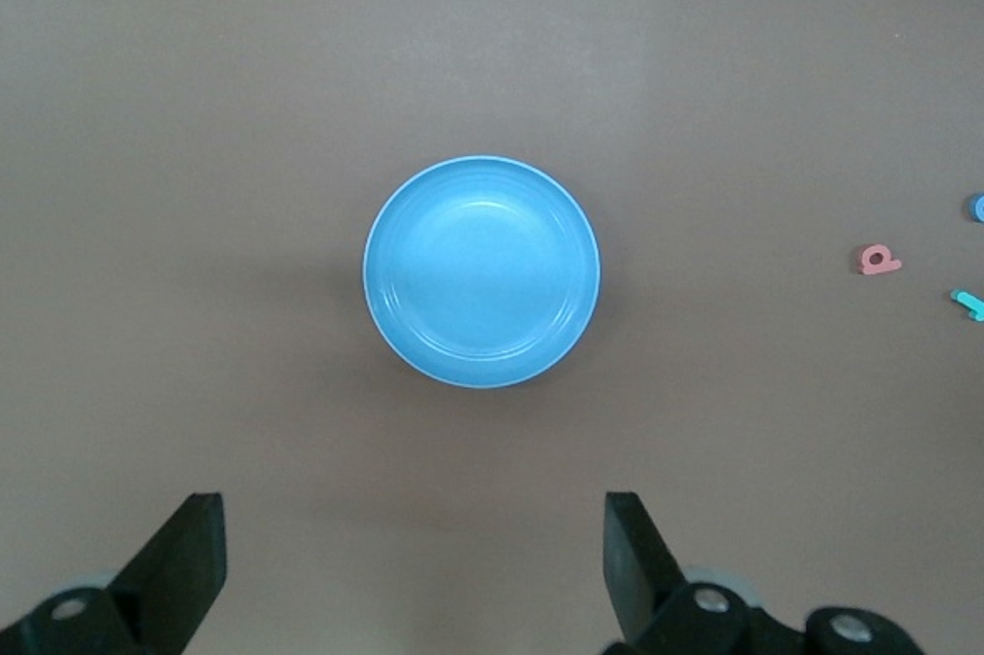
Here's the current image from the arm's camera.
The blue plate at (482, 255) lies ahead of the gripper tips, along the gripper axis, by 396 millimetres.
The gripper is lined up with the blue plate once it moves 32 millimetres to the right and 35 millimetres up.
